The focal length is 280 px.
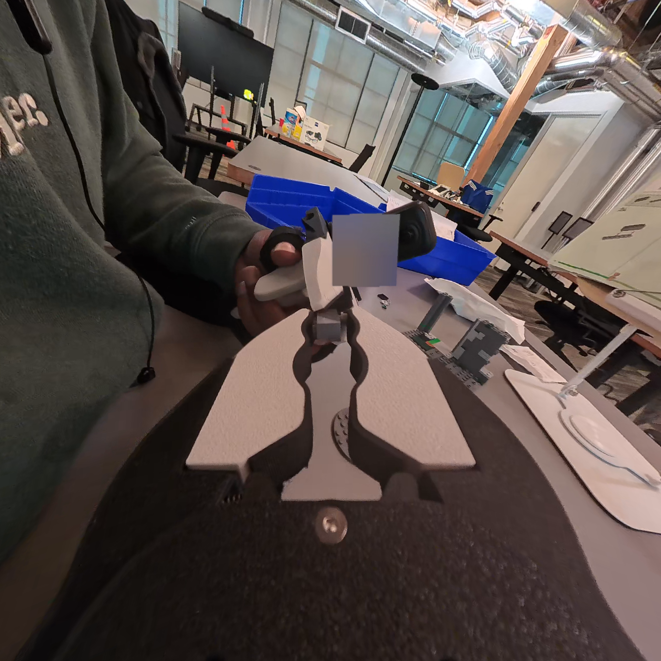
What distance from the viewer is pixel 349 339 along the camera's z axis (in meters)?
0.121

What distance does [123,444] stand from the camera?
0.184 metres

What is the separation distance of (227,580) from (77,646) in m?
0.019

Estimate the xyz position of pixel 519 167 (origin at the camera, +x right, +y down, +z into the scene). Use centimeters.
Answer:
(337.1, -290.4, 495.1)

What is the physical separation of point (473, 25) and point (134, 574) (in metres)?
6.687

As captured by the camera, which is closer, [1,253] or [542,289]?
[1,253]

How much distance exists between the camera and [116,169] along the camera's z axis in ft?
0.897

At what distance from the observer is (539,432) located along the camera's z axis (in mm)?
352

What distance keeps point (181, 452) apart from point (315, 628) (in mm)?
44

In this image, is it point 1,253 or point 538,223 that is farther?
point 538,223

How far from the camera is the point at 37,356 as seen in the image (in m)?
0.125

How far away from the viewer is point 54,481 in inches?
5.76

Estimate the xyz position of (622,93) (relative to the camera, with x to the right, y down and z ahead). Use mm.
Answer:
(3479, -2820, 3299)

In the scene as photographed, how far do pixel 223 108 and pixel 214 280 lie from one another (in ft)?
18.282

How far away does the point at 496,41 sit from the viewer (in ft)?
12.784

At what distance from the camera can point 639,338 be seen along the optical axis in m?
1.266

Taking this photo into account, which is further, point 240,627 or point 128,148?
point 128,148

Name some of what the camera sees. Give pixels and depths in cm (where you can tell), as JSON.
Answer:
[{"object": "partly built grey lego structure", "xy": [475, 343], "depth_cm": 39.1}, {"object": "small grey brick", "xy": [326, 329], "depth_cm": 12.8}, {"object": "white plastic bag", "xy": [472, 307], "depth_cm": 54.8}, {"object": "round grey studded plate", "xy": [341, 429]}]
